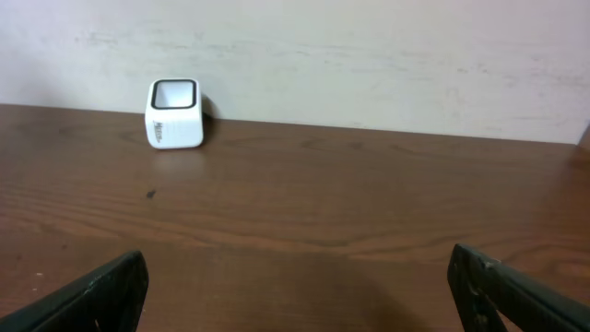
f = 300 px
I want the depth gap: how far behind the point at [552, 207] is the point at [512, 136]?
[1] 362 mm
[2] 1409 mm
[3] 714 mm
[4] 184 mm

[4] 184 mm

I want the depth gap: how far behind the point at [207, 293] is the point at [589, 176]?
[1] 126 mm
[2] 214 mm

[2] 214 mm

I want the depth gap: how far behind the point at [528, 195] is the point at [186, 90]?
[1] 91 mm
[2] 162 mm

[1] 91 mm

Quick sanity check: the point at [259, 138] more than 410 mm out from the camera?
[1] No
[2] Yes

[2] Yes

